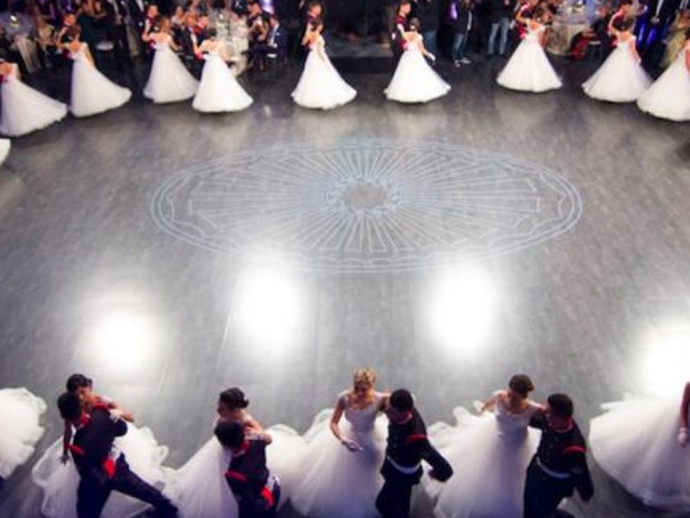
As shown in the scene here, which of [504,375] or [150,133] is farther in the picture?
[150,133]

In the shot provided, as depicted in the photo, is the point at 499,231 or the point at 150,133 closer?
the point at 499,231

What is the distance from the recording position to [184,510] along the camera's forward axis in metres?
4.24

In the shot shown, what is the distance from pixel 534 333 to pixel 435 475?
242 centimetres

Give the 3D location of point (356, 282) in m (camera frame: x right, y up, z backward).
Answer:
(0.11, -0.24, -6.60)

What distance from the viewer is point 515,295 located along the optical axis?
21.0 feet

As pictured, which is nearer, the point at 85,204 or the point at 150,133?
the point at 85,204

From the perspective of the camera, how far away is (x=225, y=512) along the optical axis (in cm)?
408

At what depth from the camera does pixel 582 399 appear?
17.2 feet

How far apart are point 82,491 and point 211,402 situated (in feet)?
4.98

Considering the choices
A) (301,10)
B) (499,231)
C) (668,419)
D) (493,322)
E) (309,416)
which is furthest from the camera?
(301,10)

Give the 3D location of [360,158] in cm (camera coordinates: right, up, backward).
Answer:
(21, 134, -899)

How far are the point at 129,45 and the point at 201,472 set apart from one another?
10.9m

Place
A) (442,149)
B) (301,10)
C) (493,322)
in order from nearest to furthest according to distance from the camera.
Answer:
(493,322) < (442,149) < (301,10)

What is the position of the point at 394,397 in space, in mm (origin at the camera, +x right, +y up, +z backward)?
(266, -748, -3620)

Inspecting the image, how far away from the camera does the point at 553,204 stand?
25.7 ft

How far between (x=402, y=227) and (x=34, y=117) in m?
6.01

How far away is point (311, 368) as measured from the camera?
5.58 metres

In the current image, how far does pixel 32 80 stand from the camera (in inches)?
472

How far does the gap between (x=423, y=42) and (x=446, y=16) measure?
2.18 m

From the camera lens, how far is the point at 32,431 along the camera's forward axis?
4945 mm

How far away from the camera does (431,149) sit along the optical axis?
30.2 feet

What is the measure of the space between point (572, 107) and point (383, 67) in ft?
11.9
